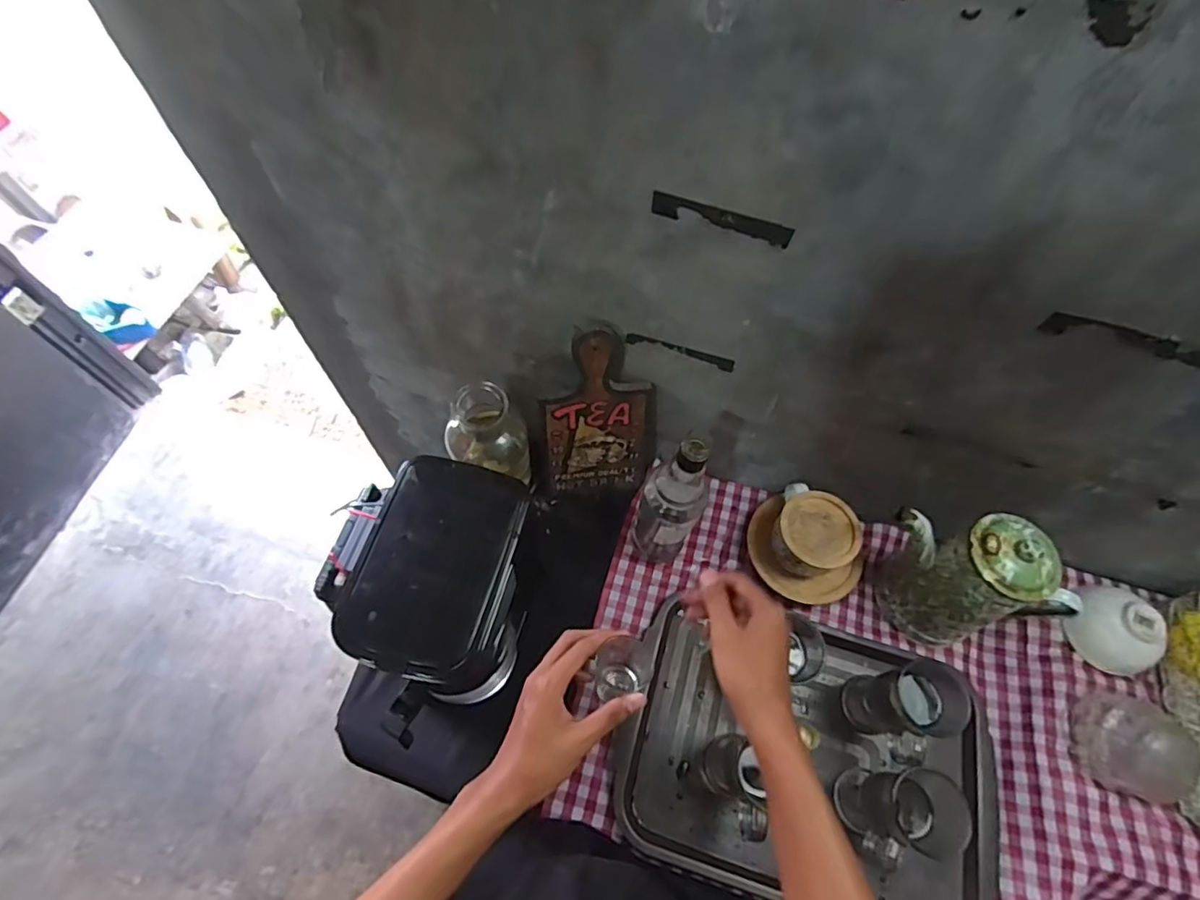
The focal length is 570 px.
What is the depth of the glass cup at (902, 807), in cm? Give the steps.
Edge pixels: (832, 787), (972, 829)
True size ≈ 15.8 cm
Size in the image = √((972 - 832)² + (829 - 787)²) = 146 px
Depth = focal length · true size / size in the image = 570 · 15.8 / 146 = 61.7 cm
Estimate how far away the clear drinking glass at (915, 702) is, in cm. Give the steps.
Edge pixels: (840, 693), (972, 699)
True size ≈ 15.3 cm
Size in the image = √((972 - 840)² + (699 - 693)²) = 132 px
Depth = focal length · true size / size in the image = 570 · 15.3 / 132 = 66.1 cm
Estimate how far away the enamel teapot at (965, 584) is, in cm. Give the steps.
Edge pixels: (873, 589), (1081, 599)
True size ≈ 25.2 cm
Size in the image = √((1081 - 873)² + (599 - 589)²) = 208 px
Depth = focal length · true size / size in the image = 570 · 25.2 / 208 = 69.1 cm
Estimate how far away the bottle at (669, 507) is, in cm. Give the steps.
Edge pixels: (702, 439), (642, 559)
True size ≈ 16.1 cm
Size in the image = √((702 - 642)² + (559 - 439)²) = 134 px
Depth = focal length · true size / size in the image = 570 · 16.1 / 134 = 68.5 cm
